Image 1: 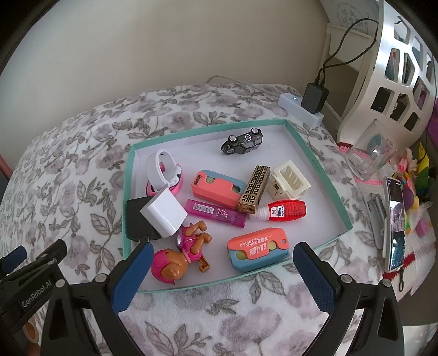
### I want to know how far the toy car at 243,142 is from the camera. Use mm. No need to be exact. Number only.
253

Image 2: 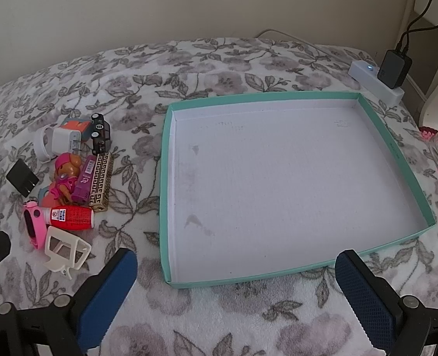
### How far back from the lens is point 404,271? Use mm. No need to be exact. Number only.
189

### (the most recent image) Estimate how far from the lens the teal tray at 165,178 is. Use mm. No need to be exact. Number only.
249

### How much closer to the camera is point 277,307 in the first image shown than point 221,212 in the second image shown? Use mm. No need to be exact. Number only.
88

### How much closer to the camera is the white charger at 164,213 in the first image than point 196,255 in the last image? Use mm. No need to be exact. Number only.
50

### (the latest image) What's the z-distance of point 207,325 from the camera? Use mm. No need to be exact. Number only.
185

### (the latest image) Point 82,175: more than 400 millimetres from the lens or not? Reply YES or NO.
NO

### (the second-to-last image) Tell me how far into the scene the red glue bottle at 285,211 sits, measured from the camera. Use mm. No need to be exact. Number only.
200

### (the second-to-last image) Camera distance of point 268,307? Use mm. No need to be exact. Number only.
161

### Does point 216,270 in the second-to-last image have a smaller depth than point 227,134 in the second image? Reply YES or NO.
YES

